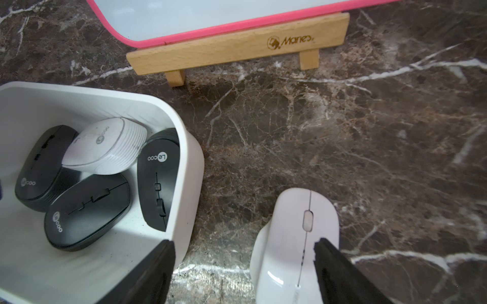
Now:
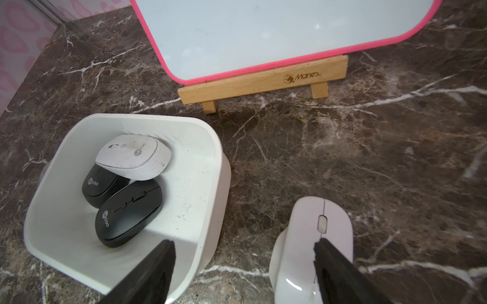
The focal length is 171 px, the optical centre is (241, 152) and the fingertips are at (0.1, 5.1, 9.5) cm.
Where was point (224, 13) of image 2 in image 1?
out of view
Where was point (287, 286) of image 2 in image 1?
[270, 282]
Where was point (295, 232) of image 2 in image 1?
[278, 227]
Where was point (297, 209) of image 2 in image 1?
[281, 202]
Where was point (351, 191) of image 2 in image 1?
[339, 179]
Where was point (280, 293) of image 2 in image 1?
[262, 290]
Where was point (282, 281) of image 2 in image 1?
[265, 278]
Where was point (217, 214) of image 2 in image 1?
[186, 209]
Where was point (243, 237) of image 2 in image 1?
[221, 233]
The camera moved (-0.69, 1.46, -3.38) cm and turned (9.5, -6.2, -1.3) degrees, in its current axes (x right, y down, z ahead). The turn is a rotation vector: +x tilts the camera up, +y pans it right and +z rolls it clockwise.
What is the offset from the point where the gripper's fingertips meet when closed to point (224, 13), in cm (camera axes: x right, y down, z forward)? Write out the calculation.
In image 1: out of view, so can't triangulate
Depth by eye ≈ 17.1 cm
Right of the camera ≈ -1.7 cm
Down from the camera ≈ -13.1 cm
Offset = (right, down, depth) - fingertips = (-1.7, -13.1, 17.1) - (0.1, 5.1, 9.5) = (-1.8, -18.2, 7.6) cm
Between the fingers? no
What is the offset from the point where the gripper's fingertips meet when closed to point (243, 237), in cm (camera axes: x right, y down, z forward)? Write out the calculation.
In image 1: (221, 233)
Lens distortion: small
With the camera's turn undone = (221, 233) rotated by (-9.5, 6.2, 1.3) degrees = (236, 270)
Shift in y = 270 - 237 = 33 px
Pixels from centre = 270 - 152 = 118 px
Depth = (focal length × move down - pixels from centre × move ahead) / shift = (171 × 1.46 - 118 × (-3.38)) / 33 = (249.66 - (-398.84)) / 33 = 648.5 / 33 = 19.7 cm
Right of the camera ≈ 0.2 cm
Down from the camera ≈ 9.2 cm
Offset = (right, down, depth) - fingertips = (0.2, 9.2, 19.7) - (0.1, 5.1, 9.5) = (0.1, 4.1, 10.2) cm
Between the fingers? no
